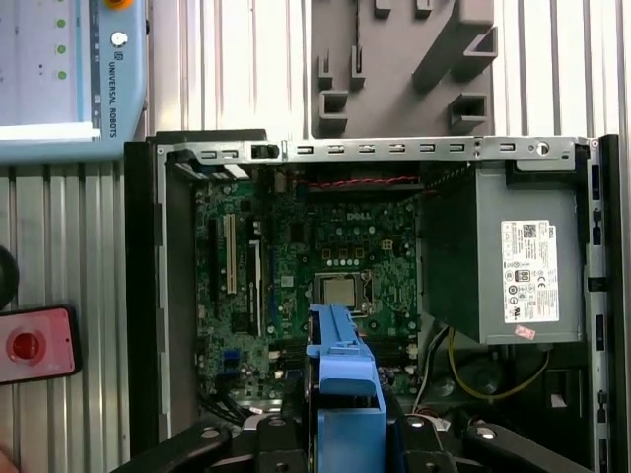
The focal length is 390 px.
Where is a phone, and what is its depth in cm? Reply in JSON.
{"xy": [40, 349], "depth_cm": 42.9}
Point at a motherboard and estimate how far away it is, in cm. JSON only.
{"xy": [277, 251], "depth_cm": 43.2}
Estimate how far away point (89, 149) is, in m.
0.41
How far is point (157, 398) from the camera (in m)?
0.28
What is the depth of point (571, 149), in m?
0.28
